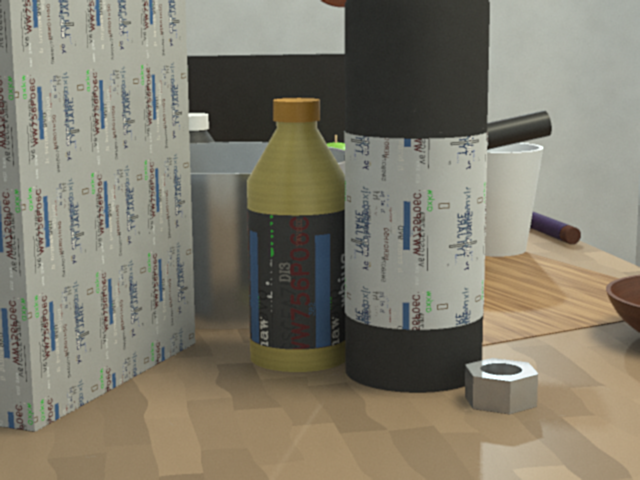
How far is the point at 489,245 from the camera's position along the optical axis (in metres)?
1.080

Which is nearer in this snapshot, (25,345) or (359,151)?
(25,345)

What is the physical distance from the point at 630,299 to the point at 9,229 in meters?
0.456

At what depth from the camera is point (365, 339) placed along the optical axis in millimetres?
708

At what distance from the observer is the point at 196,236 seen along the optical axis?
0.828 m

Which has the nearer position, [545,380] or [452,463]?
[452,463]

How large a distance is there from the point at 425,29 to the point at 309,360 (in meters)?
0.225

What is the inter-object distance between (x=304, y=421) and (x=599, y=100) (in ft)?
11.076

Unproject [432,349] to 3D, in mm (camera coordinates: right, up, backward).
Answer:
(68, -66, -695)

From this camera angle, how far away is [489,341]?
80.7 centimetres

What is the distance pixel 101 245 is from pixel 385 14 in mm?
217

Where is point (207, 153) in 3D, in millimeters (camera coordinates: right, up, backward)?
(-99, 76, -1007)

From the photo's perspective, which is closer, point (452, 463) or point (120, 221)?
point (452, 463)

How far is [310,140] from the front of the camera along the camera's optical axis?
73.1cm

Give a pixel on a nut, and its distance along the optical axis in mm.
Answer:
(501,386), 663 mm

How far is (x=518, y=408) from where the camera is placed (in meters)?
0.668

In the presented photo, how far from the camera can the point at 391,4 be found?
2.159ft

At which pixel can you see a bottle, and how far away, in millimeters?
(296, 246), 725 millimeters

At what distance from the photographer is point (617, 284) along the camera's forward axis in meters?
0.838
